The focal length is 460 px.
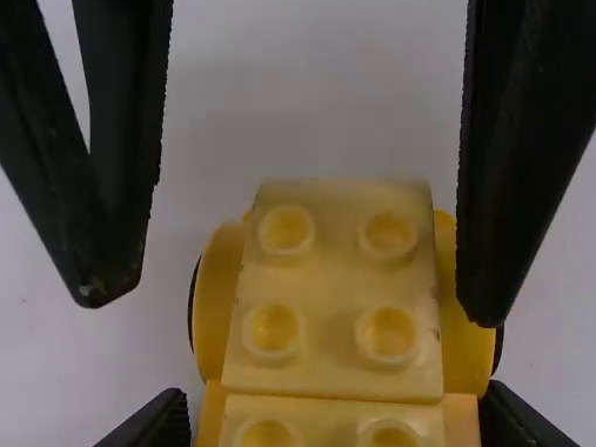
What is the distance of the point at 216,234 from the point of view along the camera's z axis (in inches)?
3.61

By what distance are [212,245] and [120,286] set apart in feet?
0.063

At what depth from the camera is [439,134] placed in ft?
0.469

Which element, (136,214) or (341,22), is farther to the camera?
(341,22)

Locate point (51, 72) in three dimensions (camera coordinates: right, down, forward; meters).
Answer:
(-0.031, -0.019, 0.060)

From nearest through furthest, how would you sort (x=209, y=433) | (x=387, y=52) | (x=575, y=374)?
1. (x=209, y=433)
2. (x=575, y=374)
3. (x=387, y=52)

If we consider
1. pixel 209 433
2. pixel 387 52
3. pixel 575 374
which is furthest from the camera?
pixel 387 52

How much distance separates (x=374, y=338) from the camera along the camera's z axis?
2.64 inches

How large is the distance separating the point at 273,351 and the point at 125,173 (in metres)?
0.039

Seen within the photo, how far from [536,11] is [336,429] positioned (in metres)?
0.056

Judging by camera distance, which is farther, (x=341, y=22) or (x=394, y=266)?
(x=341, y=22)

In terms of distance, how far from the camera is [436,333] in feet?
0.216

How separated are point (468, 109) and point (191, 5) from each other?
0.155m

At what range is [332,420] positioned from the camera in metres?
0.063

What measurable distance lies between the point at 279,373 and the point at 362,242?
0.024 metres

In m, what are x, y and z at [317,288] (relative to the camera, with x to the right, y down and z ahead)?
(0.003, 0.010, 0.071)

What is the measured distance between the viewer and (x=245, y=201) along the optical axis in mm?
136

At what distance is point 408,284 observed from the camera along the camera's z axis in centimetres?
7.0

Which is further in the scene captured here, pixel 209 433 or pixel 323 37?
pixel 323 37

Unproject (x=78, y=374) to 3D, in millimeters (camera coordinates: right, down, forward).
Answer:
(-53, 37, 112)

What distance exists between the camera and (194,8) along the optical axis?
19.1cm

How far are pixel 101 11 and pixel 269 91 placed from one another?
8.0cm

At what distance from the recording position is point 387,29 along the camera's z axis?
0.174m
